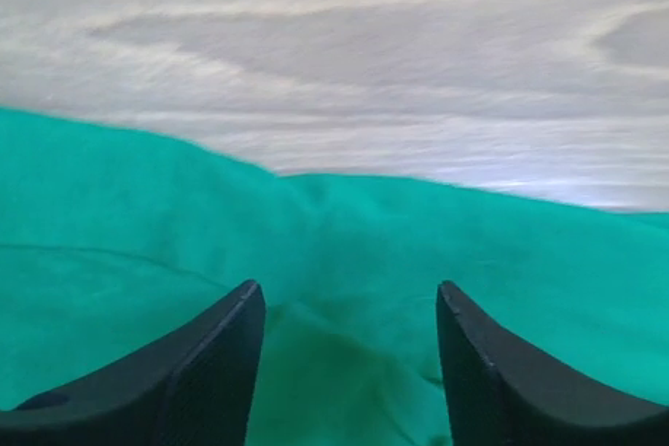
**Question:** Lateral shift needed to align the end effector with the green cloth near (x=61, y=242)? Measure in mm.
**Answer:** Left 89 mm

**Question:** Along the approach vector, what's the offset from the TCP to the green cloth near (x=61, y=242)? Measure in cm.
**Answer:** 2.6 cm

